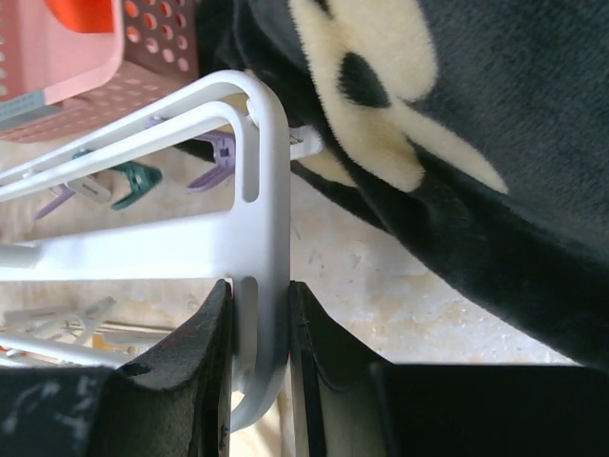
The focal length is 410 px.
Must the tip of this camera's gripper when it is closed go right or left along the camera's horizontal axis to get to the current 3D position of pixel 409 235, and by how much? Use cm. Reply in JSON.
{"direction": "right", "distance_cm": 6.1}

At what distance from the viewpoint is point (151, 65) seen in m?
0.231

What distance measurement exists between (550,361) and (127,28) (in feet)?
0.928

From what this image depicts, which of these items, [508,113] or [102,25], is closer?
[508,113]

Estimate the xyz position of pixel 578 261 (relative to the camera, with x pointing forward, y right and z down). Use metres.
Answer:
(0.178, 0.114, 0.014)

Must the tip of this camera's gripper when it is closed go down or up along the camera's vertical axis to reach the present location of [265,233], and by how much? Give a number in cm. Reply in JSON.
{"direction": "up", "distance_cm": 2.0}

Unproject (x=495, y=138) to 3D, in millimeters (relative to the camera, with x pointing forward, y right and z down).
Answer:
(109, 49, -23)

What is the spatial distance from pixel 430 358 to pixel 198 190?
0.622 ft

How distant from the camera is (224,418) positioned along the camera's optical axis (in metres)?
0.107

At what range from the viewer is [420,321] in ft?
0.808

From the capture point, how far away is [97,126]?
0.327 m

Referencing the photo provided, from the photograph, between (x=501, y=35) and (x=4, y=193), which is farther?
(x=4, y=193)

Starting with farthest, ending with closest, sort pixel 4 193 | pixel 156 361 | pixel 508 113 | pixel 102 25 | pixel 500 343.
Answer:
pixel 102 25 → pixel 4 193 → pixel 500 343 → pixel 508 113 → pixel 156 361

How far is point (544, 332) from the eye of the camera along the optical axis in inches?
7.66

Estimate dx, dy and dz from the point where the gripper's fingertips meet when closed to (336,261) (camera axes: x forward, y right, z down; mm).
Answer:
(115, 33, -1)

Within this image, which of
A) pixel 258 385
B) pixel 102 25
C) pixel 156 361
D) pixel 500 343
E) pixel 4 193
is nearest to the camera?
pixel 156 361

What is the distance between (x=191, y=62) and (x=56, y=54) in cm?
16.1

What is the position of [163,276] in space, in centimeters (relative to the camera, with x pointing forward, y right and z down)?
(17.2, -6.1, 2.1)

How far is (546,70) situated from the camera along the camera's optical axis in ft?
0.275

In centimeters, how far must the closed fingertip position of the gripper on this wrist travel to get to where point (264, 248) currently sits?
2.0

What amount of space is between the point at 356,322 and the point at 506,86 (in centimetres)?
19.1

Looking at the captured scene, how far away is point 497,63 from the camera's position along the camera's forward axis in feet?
0.296

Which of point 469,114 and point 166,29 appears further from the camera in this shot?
point 166,29

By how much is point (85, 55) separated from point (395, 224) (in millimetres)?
293

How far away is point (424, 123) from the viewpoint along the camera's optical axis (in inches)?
5.00

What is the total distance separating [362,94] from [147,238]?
108 mm

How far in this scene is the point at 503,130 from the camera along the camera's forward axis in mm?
104
